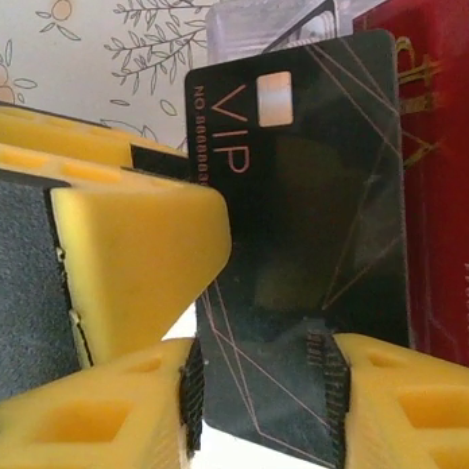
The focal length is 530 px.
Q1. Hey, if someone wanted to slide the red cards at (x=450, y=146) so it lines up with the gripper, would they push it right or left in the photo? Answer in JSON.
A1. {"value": "left"}

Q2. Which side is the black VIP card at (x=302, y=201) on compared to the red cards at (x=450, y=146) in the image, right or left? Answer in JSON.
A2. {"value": "left"}

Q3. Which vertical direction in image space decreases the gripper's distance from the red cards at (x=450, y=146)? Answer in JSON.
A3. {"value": "up"}

